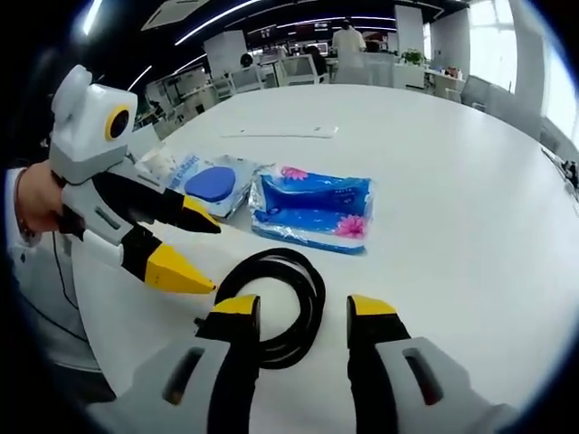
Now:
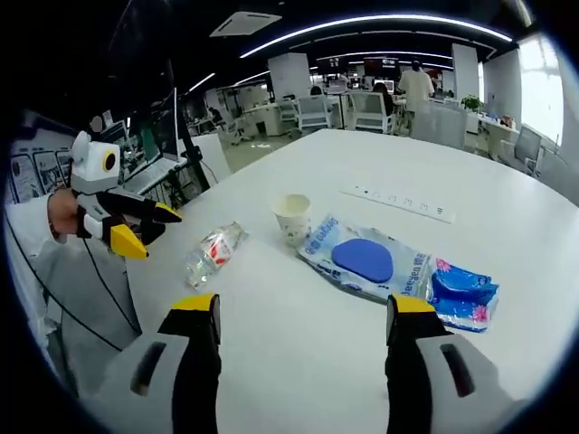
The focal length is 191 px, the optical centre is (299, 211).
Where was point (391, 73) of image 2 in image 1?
[325, 37]
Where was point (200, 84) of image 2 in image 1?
[139, 79]
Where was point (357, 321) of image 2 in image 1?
[189, 240]
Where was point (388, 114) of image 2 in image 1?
[320, 73]
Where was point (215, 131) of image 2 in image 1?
[157, 123]
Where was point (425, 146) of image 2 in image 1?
[335, 86]
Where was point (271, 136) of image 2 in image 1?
hidden
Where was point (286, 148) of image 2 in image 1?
[197, 118]
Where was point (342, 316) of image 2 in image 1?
[179, 237]
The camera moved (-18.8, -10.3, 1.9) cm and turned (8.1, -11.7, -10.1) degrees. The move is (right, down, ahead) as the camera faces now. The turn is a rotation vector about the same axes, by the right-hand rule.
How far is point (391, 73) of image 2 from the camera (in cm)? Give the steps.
Match in image 1: (325, 37)
Lens distortion: too large to triangulate
Estimated depth: about 229.0 cm
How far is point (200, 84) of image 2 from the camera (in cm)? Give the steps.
Match in image 1: (139, 79)
Lens distortion: too large to triangulate
Estimated depth: about 419.4 cm
